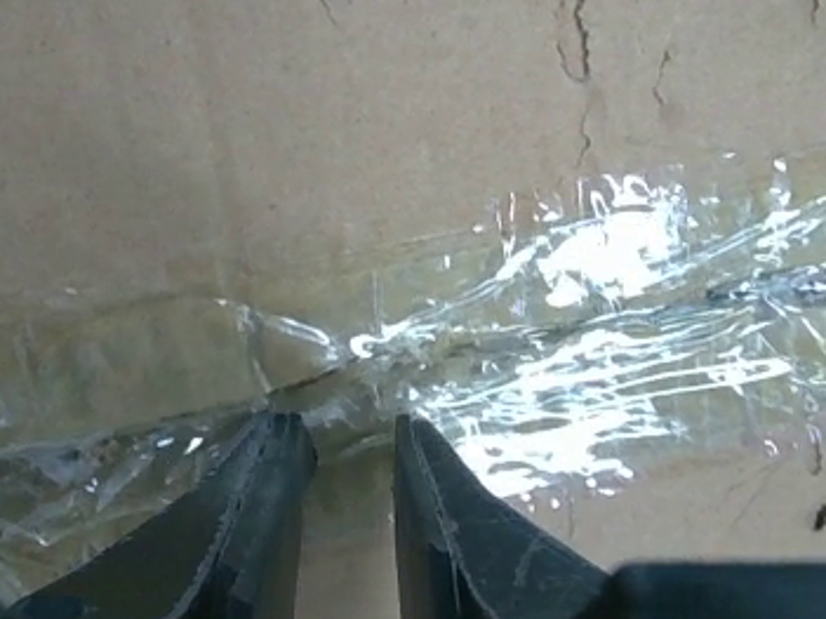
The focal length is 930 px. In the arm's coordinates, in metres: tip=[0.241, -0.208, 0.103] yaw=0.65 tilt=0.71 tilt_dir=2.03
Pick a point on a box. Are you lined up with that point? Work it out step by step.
Box: at (116, 104)
Going straight down, the gripper lands at: (341, 433)
Gap right in the image ≈ -0.033 m
Gap up in the image ≈ 0.051 m
Image right, in the arm's axes = (cos(yaw), sin(yaw)) = (cos(0.65), sin(0.65)) = (0.796, 0.605)
Image up, in the arm's axes = (-sin(yaw), cos(yaw)) = (-0.605, 0.796)
Move = gap right × image right + gap up × image up = -0.033 × (0.796, 0.605) + 0.051 × (-0.605, 0.796) = (-0.057, 0.021) m
Goal = tip + move = (0.241, -0.208) + (-0.057, 0.021) = (0.184, -0.187) m
Distance to move = √((-0.057)² + 0.021²) = 0.061 m
Lined up (within 0.02 m)? 0.061 ≥ 0.02, so no
